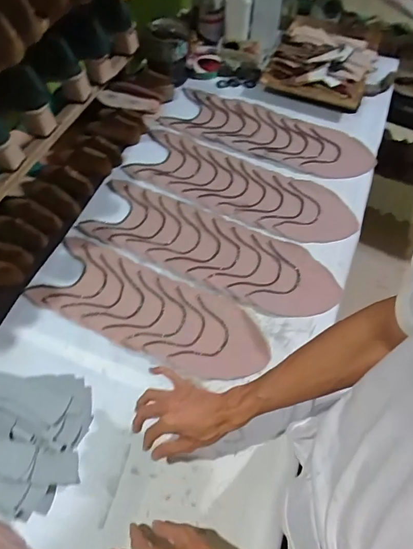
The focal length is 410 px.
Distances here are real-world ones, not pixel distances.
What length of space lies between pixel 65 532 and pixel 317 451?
39.7cm

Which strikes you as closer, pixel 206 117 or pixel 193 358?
pixel 193 358

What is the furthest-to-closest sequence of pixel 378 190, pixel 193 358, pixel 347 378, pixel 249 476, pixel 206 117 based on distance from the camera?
pixel 378 190, pixel 206 117, pixel 193 358, pixel 249 476, pixel 347 378

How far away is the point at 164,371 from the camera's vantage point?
0.62m

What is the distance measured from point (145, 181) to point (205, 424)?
583 mm

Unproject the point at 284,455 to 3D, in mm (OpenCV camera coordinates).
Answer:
(124, 288, 645)

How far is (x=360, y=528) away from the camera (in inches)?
14.25

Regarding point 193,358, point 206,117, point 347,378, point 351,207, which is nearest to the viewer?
point 347,378

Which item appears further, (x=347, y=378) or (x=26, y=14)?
(x=26, y=14)

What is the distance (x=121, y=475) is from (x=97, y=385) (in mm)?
152

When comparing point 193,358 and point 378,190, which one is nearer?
point 193,358

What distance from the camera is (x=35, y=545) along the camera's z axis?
582 millimetres

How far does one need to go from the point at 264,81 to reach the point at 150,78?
300 mm

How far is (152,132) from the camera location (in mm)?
1033

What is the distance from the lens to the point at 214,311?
77.4cm

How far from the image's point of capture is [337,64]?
3.551 feet

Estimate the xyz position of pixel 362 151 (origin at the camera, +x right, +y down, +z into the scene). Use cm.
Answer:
(38.5, -30.4, 102.5)

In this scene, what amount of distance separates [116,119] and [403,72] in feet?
2.86

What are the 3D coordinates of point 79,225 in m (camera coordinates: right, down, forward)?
(-0.270, -0.104, 0.870)

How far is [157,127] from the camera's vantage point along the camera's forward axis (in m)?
1.04

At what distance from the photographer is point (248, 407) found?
0.54m

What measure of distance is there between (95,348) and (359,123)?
86.7 cm

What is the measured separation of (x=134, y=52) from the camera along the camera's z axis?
1018 mm
